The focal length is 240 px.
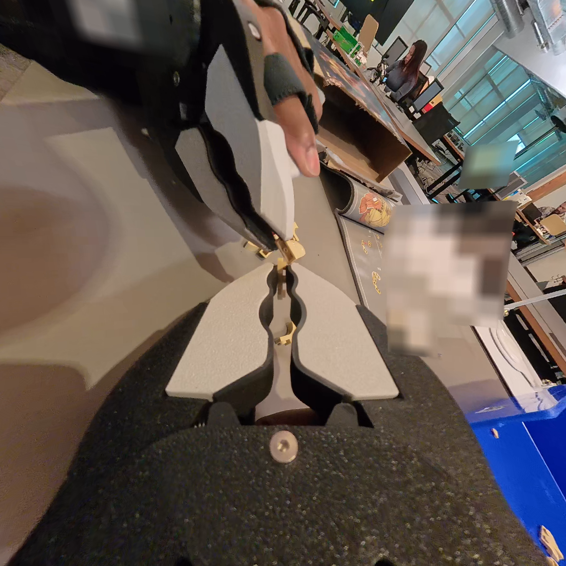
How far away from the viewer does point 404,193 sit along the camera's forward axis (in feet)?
1.871

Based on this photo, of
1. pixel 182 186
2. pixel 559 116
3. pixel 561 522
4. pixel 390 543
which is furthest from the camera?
pixel 559 116

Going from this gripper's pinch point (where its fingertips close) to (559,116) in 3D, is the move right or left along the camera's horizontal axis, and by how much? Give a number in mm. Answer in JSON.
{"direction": "right", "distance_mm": 5533}

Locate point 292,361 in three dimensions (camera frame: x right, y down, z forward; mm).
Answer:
(3, 25, 75)

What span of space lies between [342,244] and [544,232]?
6132mm

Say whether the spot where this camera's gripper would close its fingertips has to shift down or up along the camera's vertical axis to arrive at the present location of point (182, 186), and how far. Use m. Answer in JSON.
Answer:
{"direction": "up", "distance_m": 0.074}

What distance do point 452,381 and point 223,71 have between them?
0.359 m

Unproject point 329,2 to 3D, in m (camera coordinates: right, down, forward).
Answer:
(0.819, -4.976, 4.217)

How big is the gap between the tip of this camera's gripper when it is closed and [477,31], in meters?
8.108

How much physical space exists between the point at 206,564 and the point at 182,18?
18.9 centimetres

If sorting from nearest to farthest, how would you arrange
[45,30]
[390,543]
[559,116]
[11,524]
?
[390,543] → [11,524] → [45,30] → [559,116]

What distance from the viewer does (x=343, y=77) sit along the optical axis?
1.451 ft

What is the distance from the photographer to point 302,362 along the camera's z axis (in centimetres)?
7.2

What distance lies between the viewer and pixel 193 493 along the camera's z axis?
43mm

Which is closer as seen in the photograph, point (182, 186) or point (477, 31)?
point (182, 186)

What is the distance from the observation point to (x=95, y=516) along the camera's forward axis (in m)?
0.040

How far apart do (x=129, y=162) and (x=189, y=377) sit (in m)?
0.197

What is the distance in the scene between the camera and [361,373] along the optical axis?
6.9 centimetres

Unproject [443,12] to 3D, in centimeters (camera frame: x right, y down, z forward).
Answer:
(334.5, -563.2, 494.0)

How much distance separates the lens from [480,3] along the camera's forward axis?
4763mm

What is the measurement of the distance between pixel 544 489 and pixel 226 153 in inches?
18.62

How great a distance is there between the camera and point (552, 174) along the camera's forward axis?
4709 mm

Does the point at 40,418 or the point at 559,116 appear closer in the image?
the point at 40,418

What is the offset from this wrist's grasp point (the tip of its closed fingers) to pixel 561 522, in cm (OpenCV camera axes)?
(30.1, 26.8, 11.2)

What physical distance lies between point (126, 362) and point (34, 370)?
0.034 m

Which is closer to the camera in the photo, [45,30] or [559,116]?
[45,30]

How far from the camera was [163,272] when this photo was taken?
0.159 m
